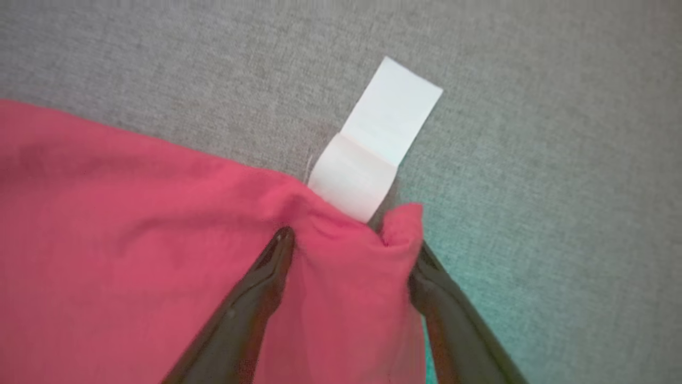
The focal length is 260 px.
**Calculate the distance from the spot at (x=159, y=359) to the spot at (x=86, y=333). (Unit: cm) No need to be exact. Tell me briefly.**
~3 centimeters

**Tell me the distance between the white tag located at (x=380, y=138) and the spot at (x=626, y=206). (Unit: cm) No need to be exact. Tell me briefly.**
Just about 11 centimeters.

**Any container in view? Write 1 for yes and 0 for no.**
0

